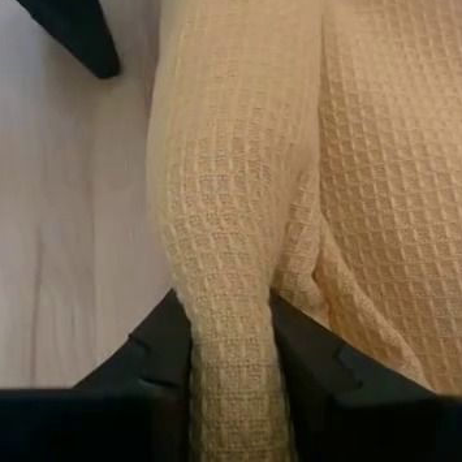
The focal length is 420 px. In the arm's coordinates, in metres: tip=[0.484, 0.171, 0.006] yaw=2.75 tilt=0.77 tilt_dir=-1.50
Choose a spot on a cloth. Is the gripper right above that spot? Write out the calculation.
Cloth: pixel (375, 132)
Spot straight below the gripper: (227, 301)
Gap right in the image ~ 0.040 m
Gap up in the image ~ 0.041 m
Image right, in the arm's axes = (cos(yaw), sin(yaw)) = (cos(2.75), sin(2.75)) = (-0.924, 0.382)
Image up, in the arm's axes = (-sin(yaw), cos(yaw)) = (-0.382, -0.924)
Move = gap right * image right + gap up * image up = 0.040 * (-0.924, 0.382) + 0.041 * (-0.382, -0.924) = (-0.053, -0.023) m
New position = tip + move = (0.484, 0.171) + (-0.053, -0.023) = (0.431, 0.148) m
Distance to move = sqrt((-0.053)**2 + (-0.023)**2) = 0.058 m
Lined up (within 0.02 m)? 0.058 >= 0.02, so no
